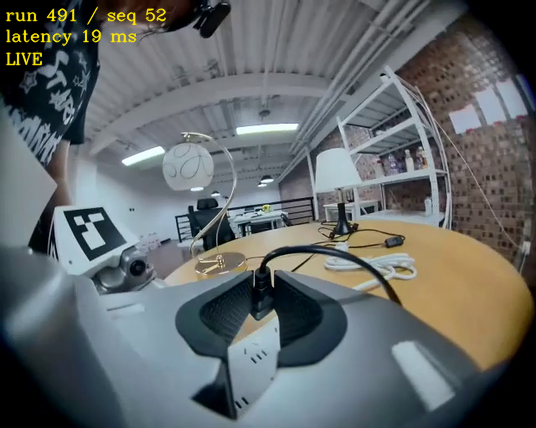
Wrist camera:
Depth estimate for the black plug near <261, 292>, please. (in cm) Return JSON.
{"result_cm": 9.6}
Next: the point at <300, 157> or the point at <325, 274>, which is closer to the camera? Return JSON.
{"result": "point at <325, 274>"}
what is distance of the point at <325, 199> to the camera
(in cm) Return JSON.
{"result_cm": 307.1}
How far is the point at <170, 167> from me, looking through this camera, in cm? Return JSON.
{"result_cm": 23.0}
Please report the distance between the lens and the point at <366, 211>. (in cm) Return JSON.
{"result_cm": 159.4}
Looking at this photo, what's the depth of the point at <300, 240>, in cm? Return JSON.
{"result_cm": 52.6}
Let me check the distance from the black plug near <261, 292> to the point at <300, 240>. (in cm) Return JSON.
{"result_cm": 45.8}
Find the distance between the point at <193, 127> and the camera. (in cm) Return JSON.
{"result_cm": 226.6}
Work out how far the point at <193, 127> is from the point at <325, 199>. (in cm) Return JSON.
{"result_cm": 357.7}
